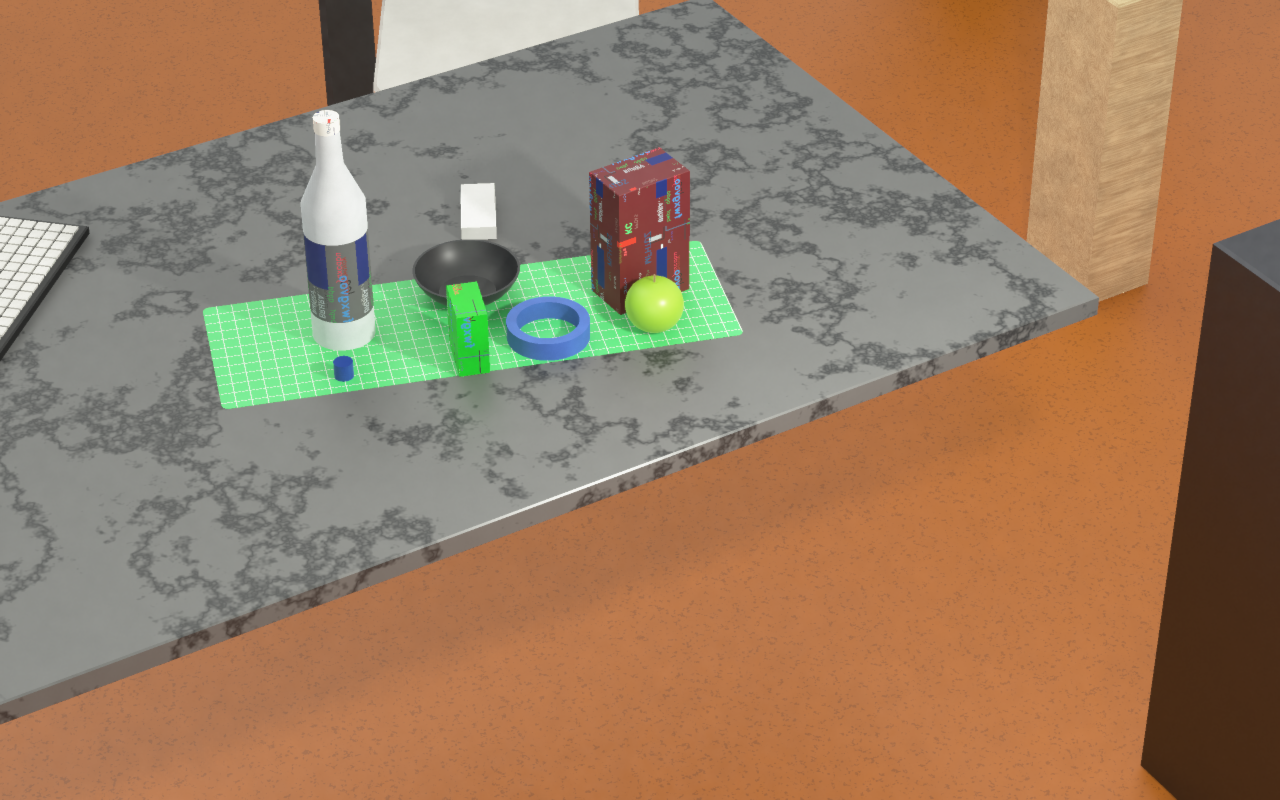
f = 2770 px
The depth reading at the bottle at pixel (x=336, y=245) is 3.23 metres.
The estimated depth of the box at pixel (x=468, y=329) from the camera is 3.24 metres.
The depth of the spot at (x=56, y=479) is 3.12 metres.
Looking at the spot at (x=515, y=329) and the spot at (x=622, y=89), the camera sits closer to the spot at (x=515, y=329).
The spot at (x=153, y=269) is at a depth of 3.47 metres.
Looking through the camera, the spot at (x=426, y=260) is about 3.42 metres away.
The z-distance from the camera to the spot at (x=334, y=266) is 3.25 metres.
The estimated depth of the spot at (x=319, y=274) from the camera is 3.26 metres.
